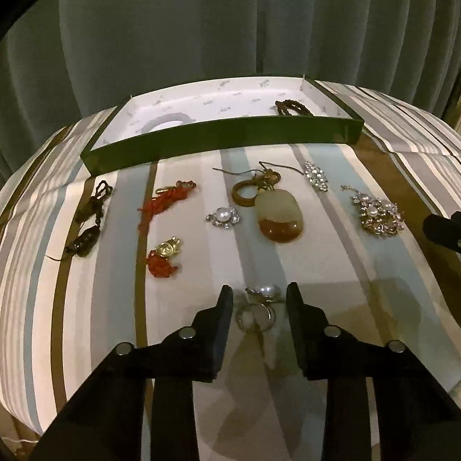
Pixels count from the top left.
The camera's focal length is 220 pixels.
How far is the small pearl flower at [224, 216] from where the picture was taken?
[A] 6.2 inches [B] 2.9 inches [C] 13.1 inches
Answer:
A
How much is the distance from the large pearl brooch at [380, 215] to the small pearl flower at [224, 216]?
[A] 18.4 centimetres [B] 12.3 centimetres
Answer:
B
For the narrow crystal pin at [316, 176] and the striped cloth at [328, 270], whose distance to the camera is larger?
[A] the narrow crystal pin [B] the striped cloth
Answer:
A
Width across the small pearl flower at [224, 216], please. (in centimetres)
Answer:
2.1 centimetres.
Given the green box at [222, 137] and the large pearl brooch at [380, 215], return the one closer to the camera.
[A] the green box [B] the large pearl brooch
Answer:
B
